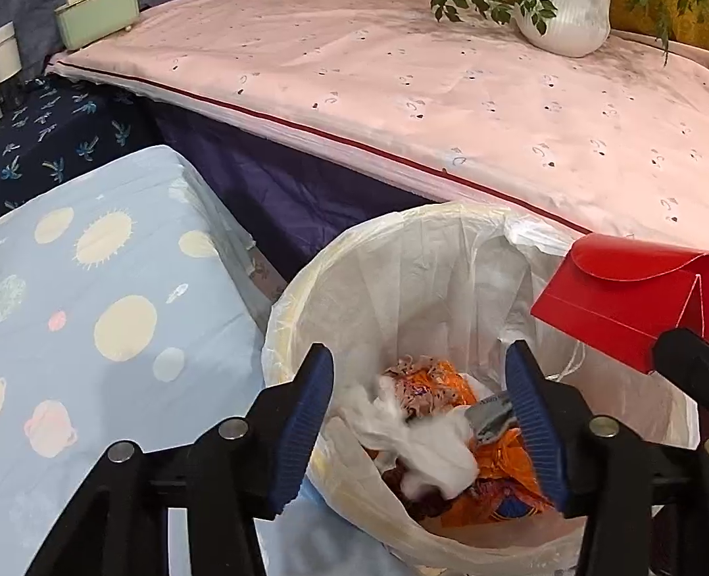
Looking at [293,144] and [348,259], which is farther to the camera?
[293,144]

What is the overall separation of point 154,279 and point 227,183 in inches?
20.20

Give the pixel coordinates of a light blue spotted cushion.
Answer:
[34, 342]

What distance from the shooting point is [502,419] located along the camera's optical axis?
0.29m

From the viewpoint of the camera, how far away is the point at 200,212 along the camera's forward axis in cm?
34.2

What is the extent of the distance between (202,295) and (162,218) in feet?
0.33

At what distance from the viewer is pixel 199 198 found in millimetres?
360

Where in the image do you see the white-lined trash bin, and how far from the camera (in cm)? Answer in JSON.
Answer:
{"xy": [350, 277], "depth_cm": 27.9}

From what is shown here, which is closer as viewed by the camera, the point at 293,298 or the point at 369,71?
the point at 293,298

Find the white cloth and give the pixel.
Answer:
[421,444]

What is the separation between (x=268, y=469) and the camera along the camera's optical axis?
75mm

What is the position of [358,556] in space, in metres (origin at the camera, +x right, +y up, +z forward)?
(-0.004, -0.132, 0.166)

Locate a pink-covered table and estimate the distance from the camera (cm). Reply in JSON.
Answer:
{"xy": [449, 105], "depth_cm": 35.7}

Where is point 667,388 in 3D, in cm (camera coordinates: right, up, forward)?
(18.8, -7.0, 18.9)

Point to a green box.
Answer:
(97, 14)

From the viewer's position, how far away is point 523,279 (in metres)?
0.30

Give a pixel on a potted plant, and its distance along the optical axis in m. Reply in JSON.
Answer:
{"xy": [567, 8], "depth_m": 0.417}

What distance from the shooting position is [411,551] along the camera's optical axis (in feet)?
0.48

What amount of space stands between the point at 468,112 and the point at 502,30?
36.0cm

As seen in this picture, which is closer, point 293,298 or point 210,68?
point 293,298

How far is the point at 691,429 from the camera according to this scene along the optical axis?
0.15 meters

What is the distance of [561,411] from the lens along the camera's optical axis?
8.2 cm

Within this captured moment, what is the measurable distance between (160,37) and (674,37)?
3.302 ft
